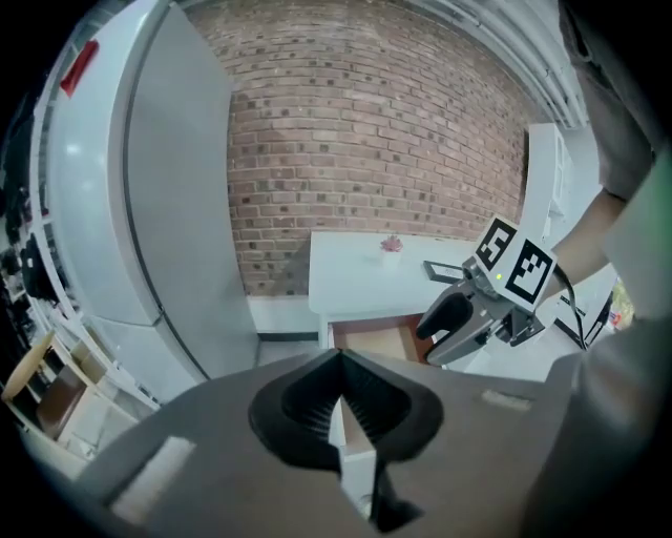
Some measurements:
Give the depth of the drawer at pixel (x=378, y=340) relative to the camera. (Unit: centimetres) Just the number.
45.5
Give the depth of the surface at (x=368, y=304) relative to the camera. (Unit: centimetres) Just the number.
27.2
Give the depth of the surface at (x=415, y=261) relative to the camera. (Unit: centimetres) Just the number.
48.2
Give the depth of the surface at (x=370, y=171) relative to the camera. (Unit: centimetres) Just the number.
69.2
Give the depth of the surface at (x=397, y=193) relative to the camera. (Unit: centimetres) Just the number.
75.3
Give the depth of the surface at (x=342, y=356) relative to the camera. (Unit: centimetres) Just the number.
9.9
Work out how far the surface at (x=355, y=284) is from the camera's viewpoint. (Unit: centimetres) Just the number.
33.2
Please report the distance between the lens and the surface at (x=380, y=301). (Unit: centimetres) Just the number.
28.1
